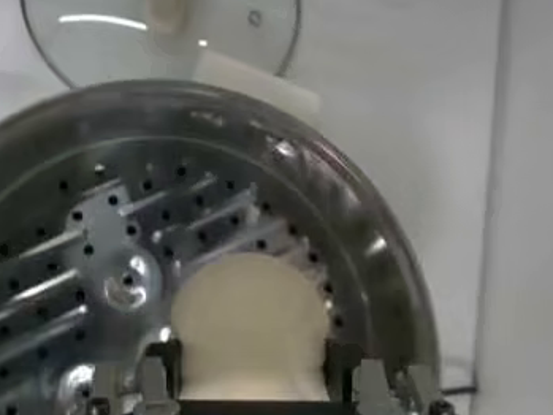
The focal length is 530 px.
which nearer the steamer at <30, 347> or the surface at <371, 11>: the steamer at <30, 347>
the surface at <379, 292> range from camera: 32.8 centimetres
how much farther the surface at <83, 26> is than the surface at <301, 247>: 15.9 centimetres
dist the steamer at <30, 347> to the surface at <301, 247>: 18.2 centimetres
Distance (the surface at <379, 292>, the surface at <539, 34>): 42.5 centimetres
